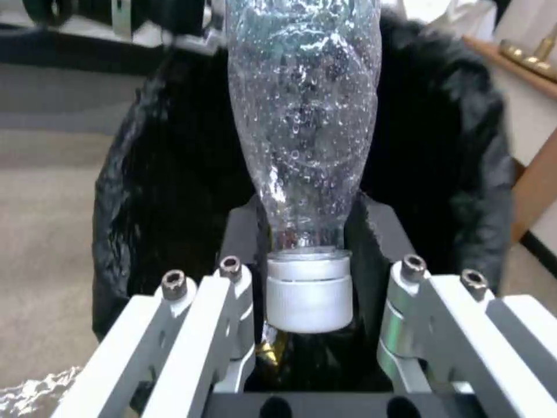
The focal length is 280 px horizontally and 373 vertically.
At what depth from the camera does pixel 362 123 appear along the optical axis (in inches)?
4.17

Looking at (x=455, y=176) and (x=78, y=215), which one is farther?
(x=78, y=215)

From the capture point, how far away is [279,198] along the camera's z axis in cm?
10.6

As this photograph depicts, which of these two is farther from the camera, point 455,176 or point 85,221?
point 85,221

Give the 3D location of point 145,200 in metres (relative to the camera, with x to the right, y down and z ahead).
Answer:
(-0.108, -0.006, 0.227)

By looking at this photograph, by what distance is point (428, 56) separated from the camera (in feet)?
0.686

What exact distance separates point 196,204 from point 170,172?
0.114ft

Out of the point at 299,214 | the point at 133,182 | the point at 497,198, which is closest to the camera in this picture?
the point at 299,214

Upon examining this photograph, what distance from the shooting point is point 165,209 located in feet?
0.803

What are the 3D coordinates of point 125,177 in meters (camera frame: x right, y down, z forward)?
(-0.116, -0.018, 0.211)

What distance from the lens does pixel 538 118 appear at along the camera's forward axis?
0.827m

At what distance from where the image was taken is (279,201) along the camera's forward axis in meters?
0.107

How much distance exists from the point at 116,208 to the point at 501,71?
3.744 feet

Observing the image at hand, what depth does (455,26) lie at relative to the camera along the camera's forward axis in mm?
1096

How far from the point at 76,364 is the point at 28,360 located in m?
0.076

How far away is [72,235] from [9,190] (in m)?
0.194

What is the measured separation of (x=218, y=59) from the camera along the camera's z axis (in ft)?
0.810
